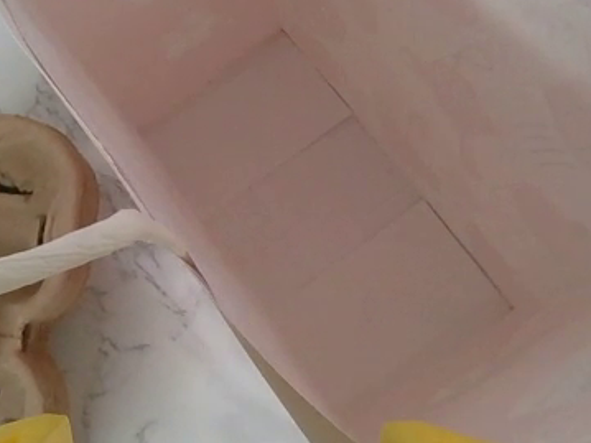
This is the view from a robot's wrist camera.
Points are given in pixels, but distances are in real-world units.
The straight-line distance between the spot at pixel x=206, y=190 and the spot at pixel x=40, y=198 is 94 mm.
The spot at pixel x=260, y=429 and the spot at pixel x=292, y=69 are 206 mm apart.
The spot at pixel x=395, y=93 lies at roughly 318 mm from the camera.
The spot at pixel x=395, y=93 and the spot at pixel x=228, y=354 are 166 mm apart.
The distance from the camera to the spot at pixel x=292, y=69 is 389 mm.
